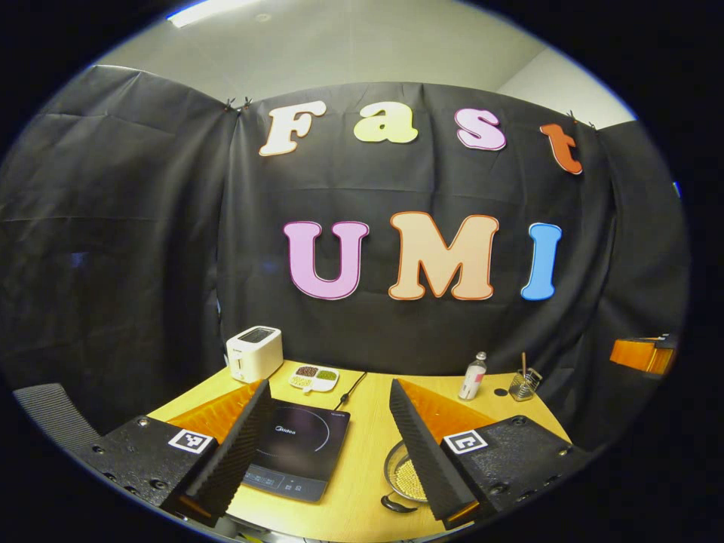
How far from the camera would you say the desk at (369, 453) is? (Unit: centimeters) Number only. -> 39.9
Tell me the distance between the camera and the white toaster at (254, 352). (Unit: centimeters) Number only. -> 63.9
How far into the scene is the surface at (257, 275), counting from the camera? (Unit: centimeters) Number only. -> 85.1
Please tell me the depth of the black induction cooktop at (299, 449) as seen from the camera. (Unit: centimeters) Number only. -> 35.6
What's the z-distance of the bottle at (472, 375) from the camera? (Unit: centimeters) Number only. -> 59.6
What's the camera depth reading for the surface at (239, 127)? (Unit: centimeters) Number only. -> 82.2
